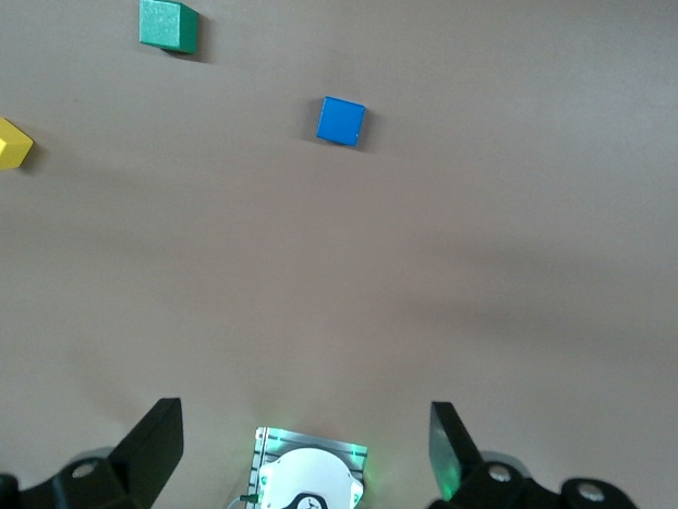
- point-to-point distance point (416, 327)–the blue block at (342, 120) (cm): 33.1
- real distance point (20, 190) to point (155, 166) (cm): 21.3
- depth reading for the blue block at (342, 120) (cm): 51.1
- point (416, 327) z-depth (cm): 65.3
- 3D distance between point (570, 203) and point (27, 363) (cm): 90.3
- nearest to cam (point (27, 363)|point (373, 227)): point (373, 227)
